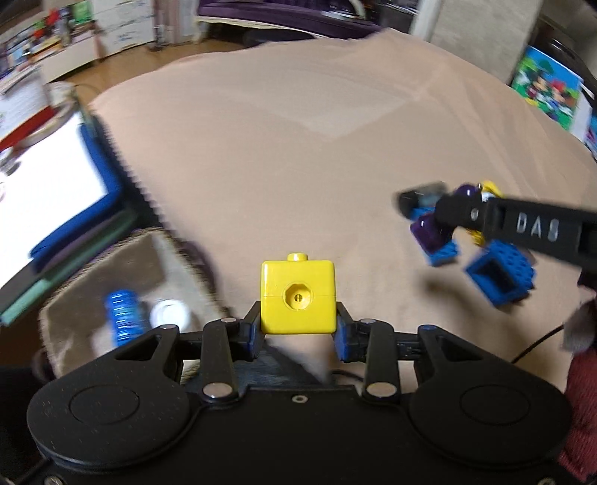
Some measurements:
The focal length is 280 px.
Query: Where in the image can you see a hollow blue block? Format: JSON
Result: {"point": [500, 276]}
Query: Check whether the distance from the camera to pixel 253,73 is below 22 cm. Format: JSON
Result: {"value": false}
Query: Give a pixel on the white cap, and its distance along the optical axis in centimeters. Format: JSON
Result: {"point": [170, 313], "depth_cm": 31.6}
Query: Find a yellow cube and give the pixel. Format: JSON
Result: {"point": [297, 297]}
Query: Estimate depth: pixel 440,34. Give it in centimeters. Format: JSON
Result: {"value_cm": 69.6}
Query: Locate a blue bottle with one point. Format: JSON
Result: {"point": [123, 317]}
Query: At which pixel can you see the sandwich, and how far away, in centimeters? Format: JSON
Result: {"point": null, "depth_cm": null}
